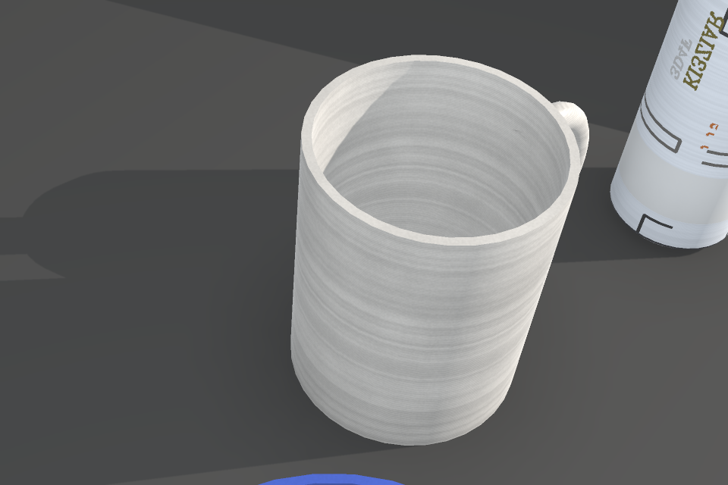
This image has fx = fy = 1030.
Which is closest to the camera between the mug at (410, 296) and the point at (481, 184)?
The mug at (410, 296).

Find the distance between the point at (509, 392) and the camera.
36.9 cm.

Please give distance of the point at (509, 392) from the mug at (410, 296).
9.4 cm.

